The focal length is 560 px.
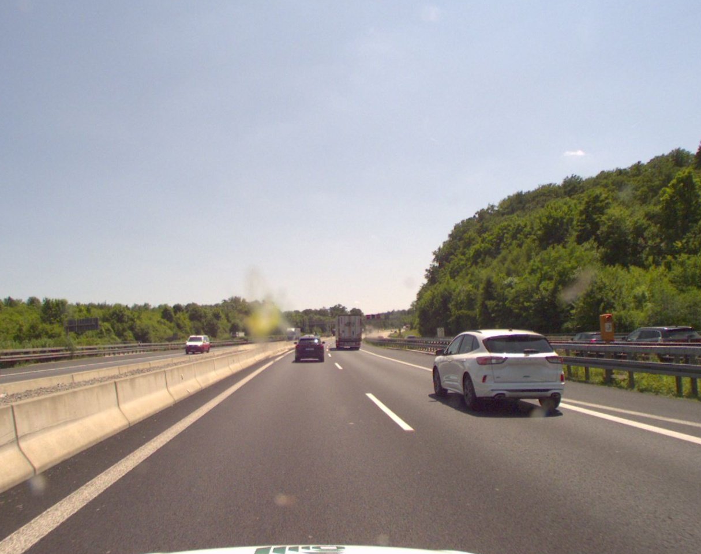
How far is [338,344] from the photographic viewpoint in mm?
71660

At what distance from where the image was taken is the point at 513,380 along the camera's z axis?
9981mm

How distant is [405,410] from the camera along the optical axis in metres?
11.5

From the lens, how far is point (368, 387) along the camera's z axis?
16874 mm

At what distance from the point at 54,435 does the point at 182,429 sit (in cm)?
260

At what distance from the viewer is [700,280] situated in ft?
222

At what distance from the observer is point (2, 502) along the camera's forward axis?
4.79 m

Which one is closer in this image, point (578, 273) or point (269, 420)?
point (269, 420)

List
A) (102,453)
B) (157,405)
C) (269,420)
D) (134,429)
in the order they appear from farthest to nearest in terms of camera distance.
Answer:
(157,405)
(269,420)
(134,429)
(102,453)

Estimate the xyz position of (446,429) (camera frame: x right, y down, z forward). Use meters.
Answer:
(1.52, 2.49, 9.17)

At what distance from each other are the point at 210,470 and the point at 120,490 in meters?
1.16

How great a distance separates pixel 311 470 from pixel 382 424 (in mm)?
3516

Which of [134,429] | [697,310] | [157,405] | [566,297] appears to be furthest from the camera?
[566,297]

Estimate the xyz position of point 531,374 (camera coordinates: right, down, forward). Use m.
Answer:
(3.07, 1.71, 9.98)

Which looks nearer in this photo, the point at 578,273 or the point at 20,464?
the point at 20,464

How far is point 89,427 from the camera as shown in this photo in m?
7.70

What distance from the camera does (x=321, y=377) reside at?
21111 millimetres

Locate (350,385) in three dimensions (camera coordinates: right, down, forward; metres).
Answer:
(-0.08, 3.39, 17.31)

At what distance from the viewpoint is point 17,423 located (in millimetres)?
5902

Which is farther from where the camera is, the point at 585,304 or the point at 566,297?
the point at 566,297

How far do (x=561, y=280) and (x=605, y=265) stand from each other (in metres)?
5.13

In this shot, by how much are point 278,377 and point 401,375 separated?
4766mm

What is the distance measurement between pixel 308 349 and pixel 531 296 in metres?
50.0
